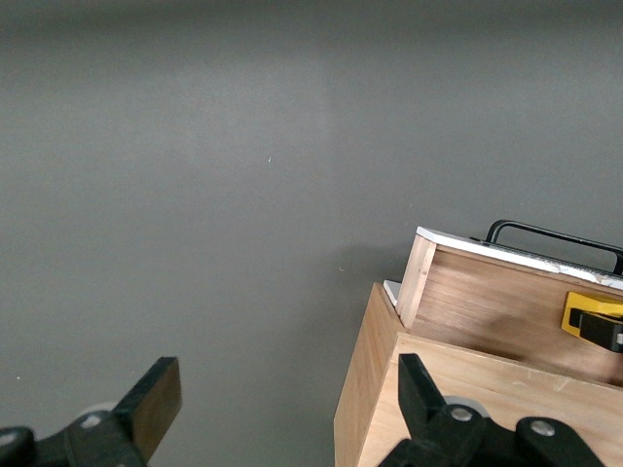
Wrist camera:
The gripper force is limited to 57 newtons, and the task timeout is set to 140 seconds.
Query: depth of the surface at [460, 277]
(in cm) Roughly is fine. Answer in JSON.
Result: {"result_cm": 47}
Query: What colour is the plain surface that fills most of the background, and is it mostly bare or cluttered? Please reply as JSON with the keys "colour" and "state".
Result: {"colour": "grey", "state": "bare"}
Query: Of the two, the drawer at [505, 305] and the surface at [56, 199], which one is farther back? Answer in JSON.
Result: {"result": "surface at [56, 199]"}
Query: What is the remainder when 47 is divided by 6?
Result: The remainder is 5, because 6 multiplied by 7 is 42 and 47 minus 42 is 5.
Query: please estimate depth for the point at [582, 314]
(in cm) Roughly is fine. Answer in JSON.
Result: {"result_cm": 44}
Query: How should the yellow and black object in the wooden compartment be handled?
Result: It should be grasped gently and lifted clear of the wooden sides before being moved away.
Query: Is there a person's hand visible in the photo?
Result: No, there is not.
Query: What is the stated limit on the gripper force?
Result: 57 newtons
